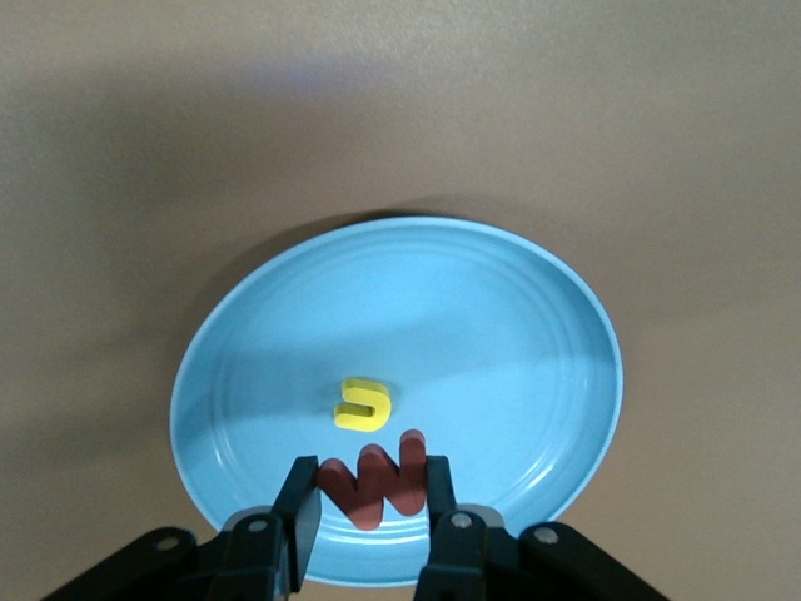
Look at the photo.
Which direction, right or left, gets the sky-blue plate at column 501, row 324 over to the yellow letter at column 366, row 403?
Left
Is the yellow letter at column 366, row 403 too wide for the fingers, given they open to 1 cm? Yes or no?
Yes
